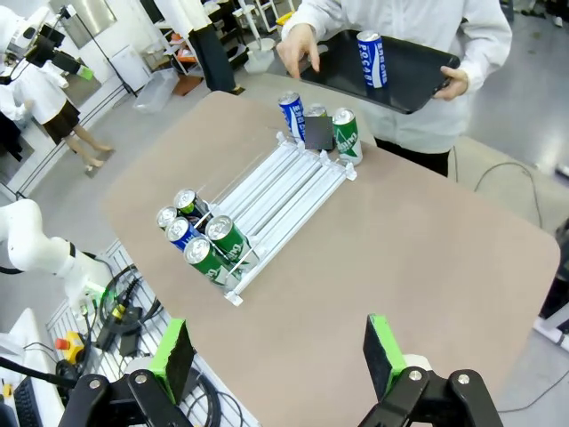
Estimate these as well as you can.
The spot at 116,67 sits 3.31m from the camera.
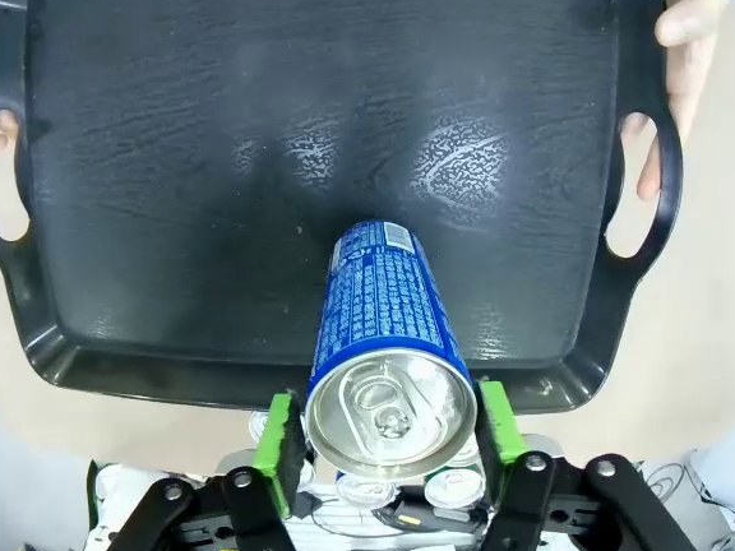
The spot at 396,356 sits 0.13m from the camera.
